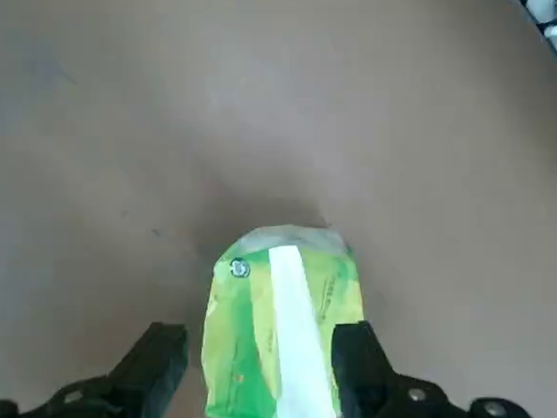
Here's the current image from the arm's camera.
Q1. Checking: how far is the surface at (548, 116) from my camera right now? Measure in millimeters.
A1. 279 mm.

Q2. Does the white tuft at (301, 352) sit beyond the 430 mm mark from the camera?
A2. No.

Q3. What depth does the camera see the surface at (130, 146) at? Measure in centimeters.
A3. 28.2 cm.

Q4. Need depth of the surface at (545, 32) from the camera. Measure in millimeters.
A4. 275 mm.

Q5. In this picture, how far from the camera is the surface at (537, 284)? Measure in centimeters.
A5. 29.4 cm.

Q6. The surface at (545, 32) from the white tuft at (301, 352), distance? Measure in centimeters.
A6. 29.3 cm.

